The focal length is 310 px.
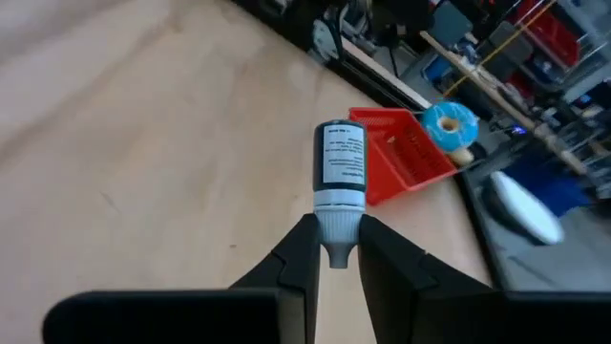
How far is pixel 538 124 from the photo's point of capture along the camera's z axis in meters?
2.281

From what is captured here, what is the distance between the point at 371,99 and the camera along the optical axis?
1.804 ft

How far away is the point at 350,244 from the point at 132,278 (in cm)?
14.8

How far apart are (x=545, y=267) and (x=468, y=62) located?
200.3cm

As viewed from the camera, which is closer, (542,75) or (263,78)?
(263,78)

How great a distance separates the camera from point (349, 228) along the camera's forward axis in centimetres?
9.9

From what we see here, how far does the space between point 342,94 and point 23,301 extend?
0.441 meters

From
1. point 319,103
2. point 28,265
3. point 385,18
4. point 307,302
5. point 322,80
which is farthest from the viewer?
point 322,80

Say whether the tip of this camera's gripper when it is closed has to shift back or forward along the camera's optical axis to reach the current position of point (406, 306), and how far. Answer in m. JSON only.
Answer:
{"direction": "back", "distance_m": 0.046}

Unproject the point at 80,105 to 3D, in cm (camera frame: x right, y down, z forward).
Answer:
(-17.0, -5.1, 22.8)

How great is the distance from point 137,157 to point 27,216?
7.6 centimetres

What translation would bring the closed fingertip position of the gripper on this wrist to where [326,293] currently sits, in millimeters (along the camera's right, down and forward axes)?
(5, 80, 142)

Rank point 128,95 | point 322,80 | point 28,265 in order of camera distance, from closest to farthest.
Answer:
1. point 28,265
2. point 128,95
3. point 322,80

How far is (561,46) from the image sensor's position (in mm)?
3446

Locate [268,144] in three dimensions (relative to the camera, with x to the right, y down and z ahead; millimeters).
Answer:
(-41, -30, 322)

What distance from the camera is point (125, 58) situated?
0.924 feet

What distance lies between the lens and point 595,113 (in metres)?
3.831

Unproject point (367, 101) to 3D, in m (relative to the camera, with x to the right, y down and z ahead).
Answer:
(0.103, -0.124, 0.535)

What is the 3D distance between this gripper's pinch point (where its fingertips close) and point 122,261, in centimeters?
14.6

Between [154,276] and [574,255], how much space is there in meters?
4.375

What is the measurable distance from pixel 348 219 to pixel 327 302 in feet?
0.567

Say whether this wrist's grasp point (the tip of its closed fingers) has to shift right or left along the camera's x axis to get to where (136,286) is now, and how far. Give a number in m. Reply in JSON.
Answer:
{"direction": "left", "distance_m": 0.111}

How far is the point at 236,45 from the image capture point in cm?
40.4

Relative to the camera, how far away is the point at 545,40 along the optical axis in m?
3.328

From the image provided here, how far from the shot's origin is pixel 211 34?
1.264 ft

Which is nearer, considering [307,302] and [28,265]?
[307,302]
